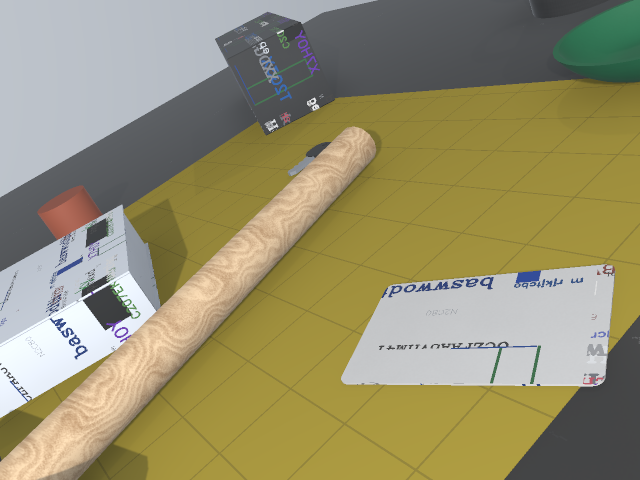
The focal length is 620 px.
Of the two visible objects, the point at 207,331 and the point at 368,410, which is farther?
the point at 207,331

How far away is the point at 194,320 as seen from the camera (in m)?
0.27

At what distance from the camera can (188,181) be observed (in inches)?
20.40

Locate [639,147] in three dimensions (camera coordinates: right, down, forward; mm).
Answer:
(135, -39, 261)

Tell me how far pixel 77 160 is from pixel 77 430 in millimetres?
695

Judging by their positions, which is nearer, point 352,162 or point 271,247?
point 271,247

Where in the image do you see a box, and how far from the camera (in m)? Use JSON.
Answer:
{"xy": [275, 70], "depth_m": 0.514}

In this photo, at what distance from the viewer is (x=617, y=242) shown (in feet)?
0.71

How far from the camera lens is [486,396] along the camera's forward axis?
0.18 meters

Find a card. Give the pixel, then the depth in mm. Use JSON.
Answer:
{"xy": [490, 331], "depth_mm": 204}

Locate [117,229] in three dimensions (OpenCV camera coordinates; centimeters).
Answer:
(-12.1, -0.6, 37.0)

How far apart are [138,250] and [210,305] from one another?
131 millimetres

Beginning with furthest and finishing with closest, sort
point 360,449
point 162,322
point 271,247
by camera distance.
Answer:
point 271,247 → point 162,322 → point 360,449

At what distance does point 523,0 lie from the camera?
0.55 meters

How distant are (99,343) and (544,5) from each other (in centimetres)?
39.4

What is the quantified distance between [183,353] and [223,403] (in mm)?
36

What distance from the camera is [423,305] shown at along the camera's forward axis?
0.759 feet

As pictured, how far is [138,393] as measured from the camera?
0.24 m

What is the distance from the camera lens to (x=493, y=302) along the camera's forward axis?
0.22 metres
